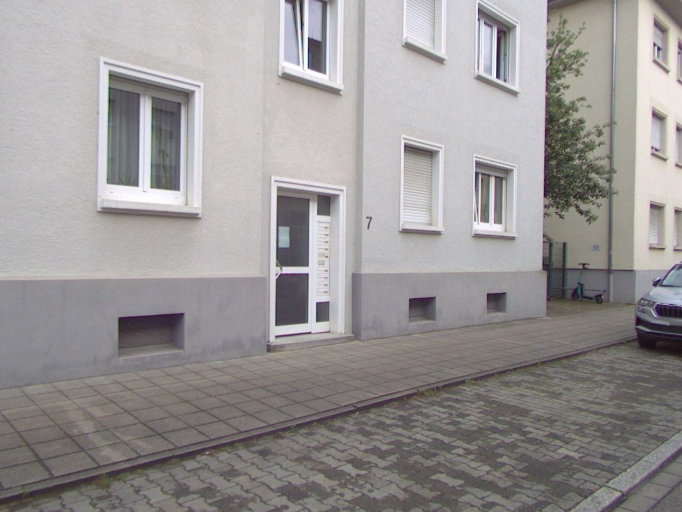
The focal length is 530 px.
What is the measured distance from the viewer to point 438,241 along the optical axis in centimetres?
1023

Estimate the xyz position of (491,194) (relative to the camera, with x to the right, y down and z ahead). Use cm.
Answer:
(322, -130, 1209)

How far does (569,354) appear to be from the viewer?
28.6 ft

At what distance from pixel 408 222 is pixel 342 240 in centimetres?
162

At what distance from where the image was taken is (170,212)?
20.3 ft

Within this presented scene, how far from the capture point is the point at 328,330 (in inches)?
339

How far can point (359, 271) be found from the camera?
8.64 metres

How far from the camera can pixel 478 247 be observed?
444 inches

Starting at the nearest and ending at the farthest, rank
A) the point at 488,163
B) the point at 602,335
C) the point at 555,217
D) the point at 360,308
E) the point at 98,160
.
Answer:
1. the point at 98,160
2. the point at 360,308
3. the point at 602,335
4. the point at 488,163
5. the point at 555,217

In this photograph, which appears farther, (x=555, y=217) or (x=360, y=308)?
(x=555, y=217)

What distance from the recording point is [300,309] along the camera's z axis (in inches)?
321

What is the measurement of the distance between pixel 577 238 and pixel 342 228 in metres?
13.6

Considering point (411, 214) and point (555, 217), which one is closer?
point (411, 214)

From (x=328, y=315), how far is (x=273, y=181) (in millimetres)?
2375

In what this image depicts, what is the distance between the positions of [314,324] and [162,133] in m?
3.60

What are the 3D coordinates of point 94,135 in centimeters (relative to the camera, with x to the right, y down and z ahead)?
(-265, -125, 551)

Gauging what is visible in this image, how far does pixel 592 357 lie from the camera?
8810 mm

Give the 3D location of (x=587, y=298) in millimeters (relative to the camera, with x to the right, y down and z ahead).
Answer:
(8277, 1388, 19259)

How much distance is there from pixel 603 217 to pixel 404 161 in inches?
479

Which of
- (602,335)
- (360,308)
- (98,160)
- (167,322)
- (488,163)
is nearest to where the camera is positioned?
(98,160)

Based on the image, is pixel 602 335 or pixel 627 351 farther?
pixel 602 335

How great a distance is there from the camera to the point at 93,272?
550 centimetres

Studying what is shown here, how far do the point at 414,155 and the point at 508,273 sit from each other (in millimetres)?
3719
